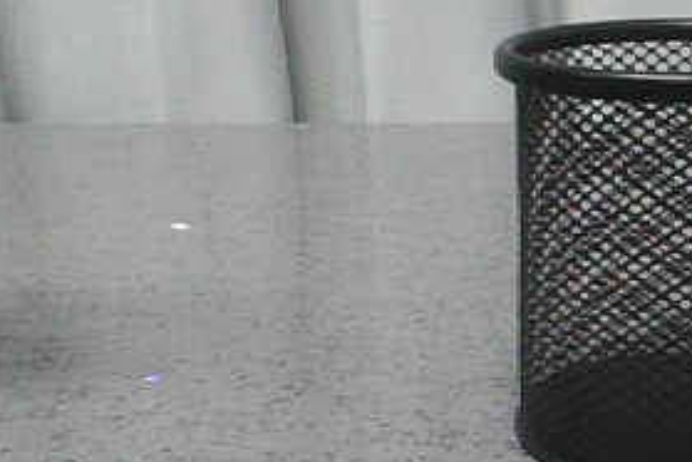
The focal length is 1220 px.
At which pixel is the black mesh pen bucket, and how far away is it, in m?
(685, 274), 0.260 m
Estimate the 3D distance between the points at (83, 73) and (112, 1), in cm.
4.4
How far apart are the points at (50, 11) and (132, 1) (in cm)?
4.8
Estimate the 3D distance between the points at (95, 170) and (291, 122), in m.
0.131
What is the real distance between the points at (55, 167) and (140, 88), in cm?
7.2
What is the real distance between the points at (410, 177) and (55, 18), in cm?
22.3
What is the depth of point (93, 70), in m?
0.699
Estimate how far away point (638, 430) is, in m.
0.277
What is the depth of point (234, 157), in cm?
68.0
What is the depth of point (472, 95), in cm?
67.0
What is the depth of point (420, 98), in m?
0.669
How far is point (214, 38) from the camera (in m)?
0.653
